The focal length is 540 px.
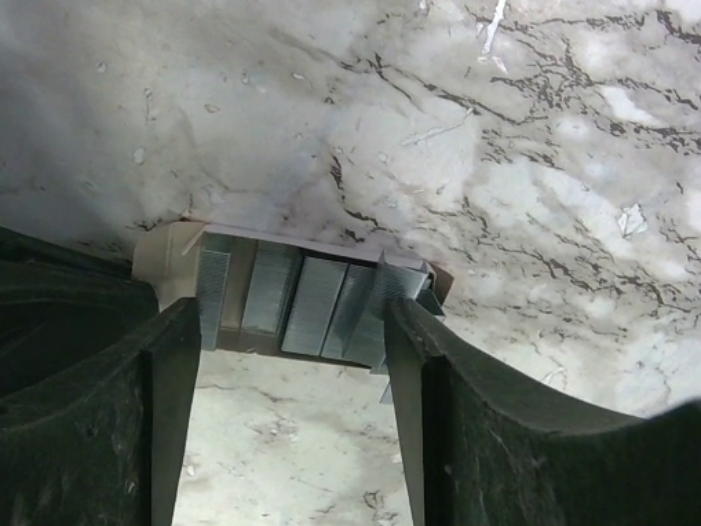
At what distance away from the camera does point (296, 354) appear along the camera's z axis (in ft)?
0.571

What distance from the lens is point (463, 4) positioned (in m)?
0.126

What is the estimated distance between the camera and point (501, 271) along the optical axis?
6.75 inches

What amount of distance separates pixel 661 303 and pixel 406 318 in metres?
0.107

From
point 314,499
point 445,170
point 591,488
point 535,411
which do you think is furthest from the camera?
point 314,499

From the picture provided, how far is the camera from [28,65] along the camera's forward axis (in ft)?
0.402

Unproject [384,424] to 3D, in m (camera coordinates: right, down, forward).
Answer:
(0.013, 0.061, 0.208)

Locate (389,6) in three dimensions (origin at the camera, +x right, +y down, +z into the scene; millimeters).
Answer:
(9, -60, 124)

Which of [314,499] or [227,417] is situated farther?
[314,499]

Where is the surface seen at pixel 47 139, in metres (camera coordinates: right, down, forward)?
(-0.078, -0.032, 0.133)

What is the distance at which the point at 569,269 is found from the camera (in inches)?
6.82

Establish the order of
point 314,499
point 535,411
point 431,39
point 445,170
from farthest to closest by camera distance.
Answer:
point 314,499 → point 445,170 → point 431,39 → point 535,411

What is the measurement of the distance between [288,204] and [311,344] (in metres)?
0.046

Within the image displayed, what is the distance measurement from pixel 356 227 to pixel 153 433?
0.080 meters

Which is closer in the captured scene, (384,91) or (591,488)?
(591,488)

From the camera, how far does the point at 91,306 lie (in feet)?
0.433

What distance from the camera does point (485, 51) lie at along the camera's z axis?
0.132 meters

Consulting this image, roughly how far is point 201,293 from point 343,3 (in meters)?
0.087

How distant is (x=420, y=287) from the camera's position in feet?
0.526

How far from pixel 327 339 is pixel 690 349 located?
13.1 cm

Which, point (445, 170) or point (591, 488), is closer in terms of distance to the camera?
point (591, 488)

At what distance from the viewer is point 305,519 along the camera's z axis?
0.785 feet

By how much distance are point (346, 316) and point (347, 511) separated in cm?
11.8
